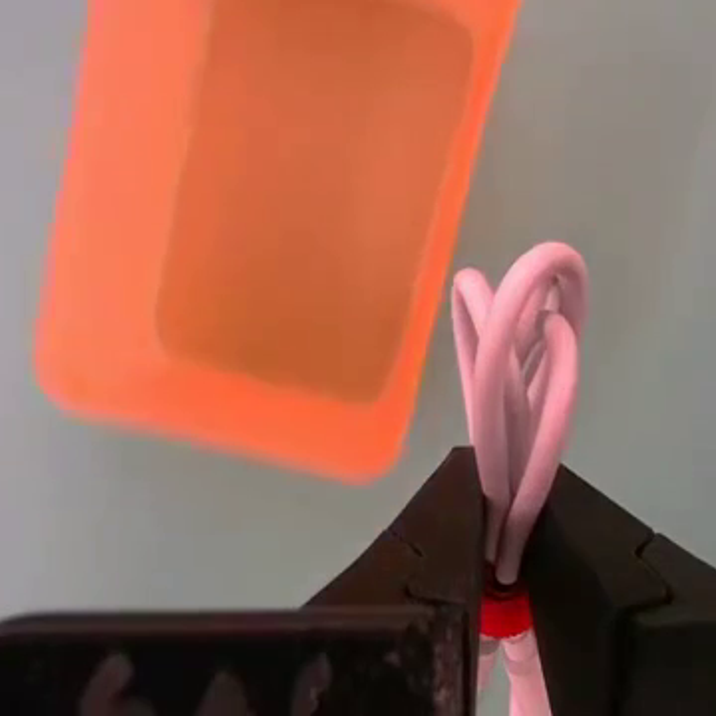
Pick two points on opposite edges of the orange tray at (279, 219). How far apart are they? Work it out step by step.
Real size ≈ 16.9 cm
Edge pixels: (70, 151), (453, 245)
Apparent size = √((453 - 70)² + (245 - 151)²) = 394 px
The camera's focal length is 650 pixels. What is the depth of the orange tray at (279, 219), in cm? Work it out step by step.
Depth = focal length × real size / apparent size = 650 × 16.9 / 394 = 27.9 cm
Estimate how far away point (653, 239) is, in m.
0.285
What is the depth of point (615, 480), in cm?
30.1
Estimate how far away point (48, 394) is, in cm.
29.0
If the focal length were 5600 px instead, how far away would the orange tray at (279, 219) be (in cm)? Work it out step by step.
Depth = focal length × real size / apparent size = 5600 × 16.9 / 394 = 240.2 cm
